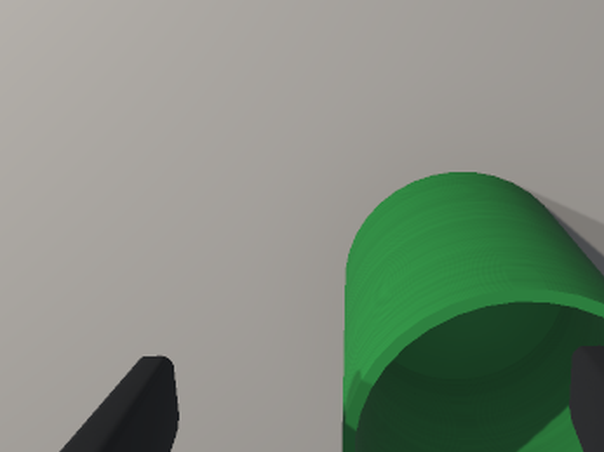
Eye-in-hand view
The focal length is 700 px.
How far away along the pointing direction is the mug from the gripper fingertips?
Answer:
11.0 centimeters.
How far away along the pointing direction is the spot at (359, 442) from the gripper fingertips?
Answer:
3.9 centimeters.
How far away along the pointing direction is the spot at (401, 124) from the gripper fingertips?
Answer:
11.9 centimeters.
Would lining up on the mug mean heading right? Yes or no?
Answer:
Yes.
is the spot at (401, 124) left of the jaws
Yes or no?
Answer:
No.
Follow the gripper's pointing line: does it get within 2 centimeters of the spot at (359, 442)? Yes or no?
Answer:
No.
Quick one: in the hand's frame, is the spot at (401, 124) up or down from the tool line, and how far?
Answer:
Up 2.6 centimeters.
